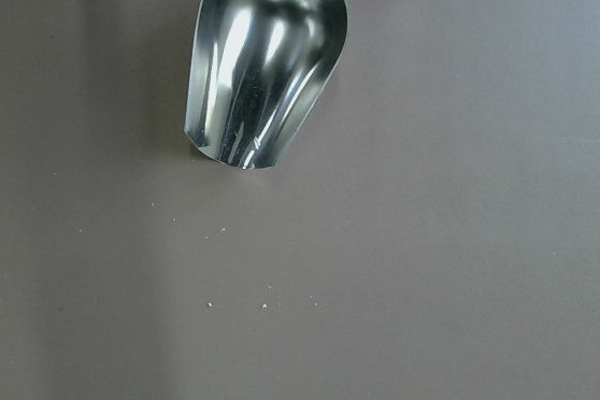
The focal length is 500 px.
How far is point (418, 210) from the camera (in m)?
0.363
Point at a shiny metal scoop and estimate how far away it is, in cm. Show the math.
Position in the image: (261, 70)
Edges: (195, 28), (343, 45)
Span in pixels = sqrt((343 - 195)^2 + (45 - 28)^2) = 149 px
True span: about 9.6 cm
Distance from the camera = focal length * true span / span in pixels = 500 * 9.6 / 149 = 32.2 cm
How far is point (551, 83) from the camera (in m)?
0.366
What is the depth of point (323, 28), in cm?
32.5
